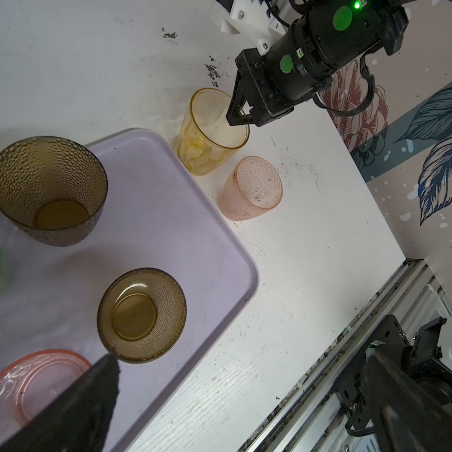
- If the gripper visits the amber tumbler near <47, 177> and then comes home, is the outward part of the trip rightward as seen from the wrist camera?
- No.
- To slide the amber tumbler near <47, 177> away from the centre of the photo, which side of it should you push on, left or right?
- Right.
